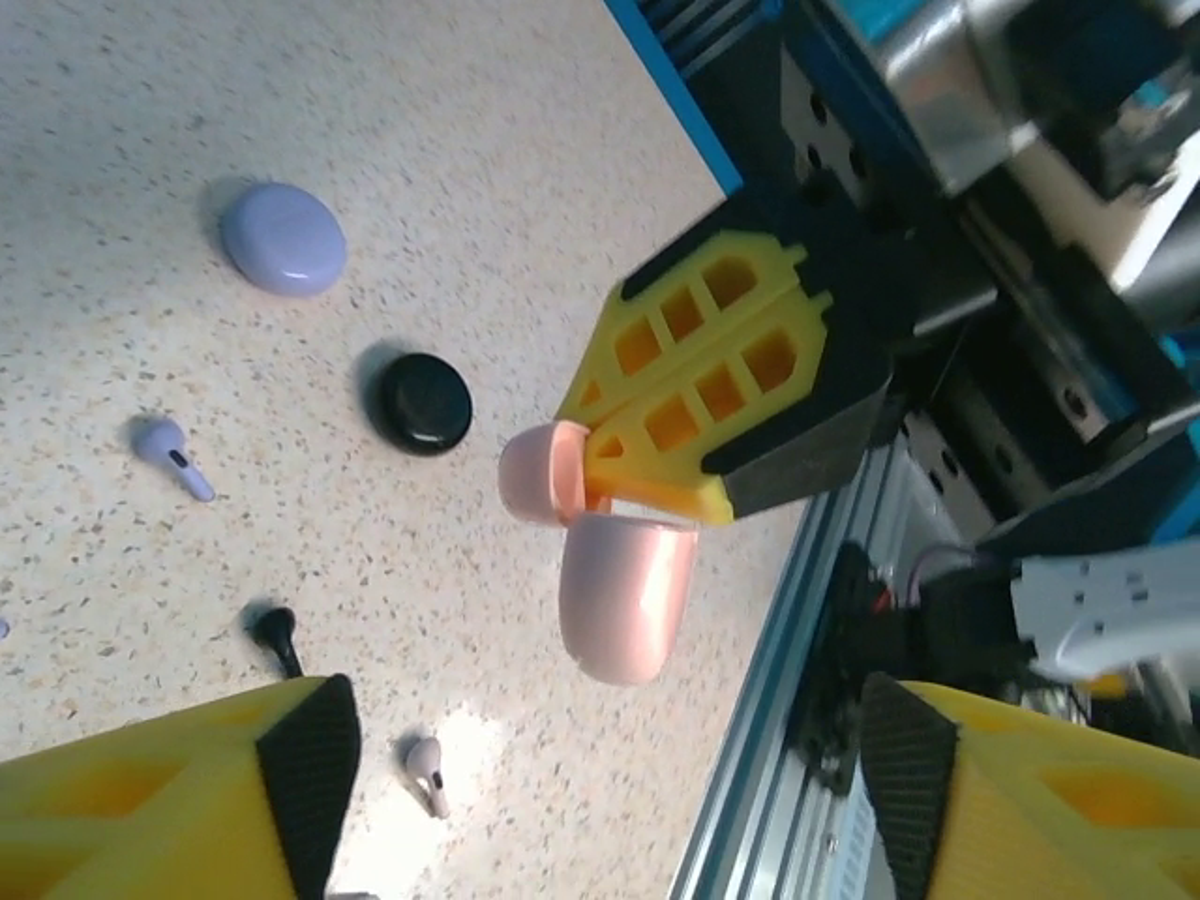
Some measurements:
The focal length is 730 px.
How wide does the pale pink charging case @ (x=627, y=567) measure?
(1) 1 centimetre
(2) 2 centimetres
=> 2
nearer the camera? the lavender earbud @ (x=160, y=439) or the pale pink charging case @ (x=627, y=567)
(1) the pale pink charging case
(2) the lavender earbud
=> 1
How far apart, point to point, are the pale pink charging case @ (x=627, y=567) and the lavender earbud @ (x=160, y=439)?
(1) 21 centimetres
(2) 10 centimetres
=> 1
